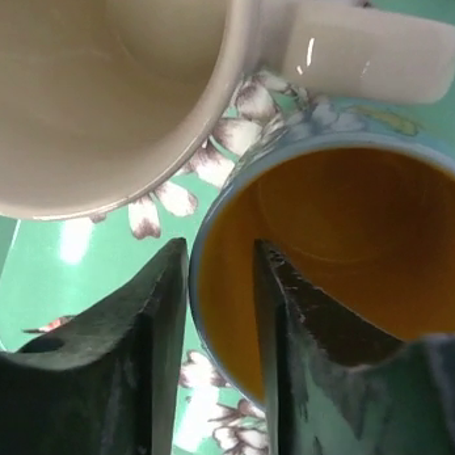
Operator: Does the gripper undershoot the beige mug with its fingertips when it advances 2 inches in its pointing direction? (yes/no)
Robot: yes
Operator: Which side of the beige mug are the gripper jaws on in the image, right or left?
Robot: right
